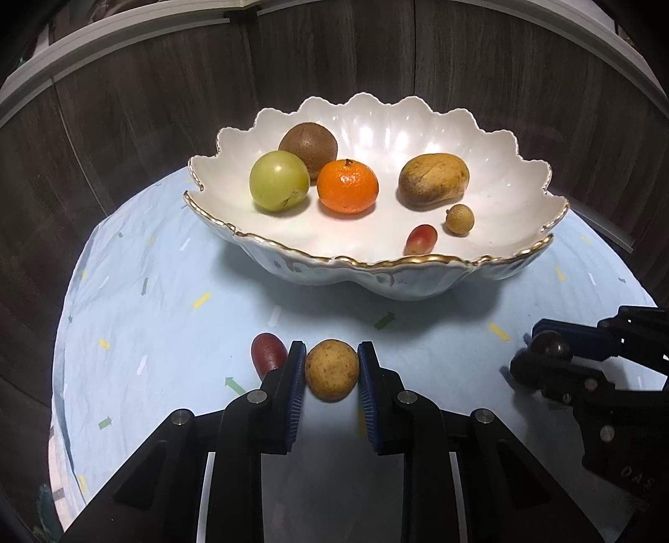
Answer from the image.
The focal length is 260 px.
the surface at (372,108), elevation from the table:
0.058 m
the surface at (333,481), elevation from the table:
0.000 m
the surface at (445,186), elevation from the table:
0.031 m
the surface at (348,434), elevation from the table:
0.000 m
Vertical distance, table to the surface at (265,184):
0.039 m
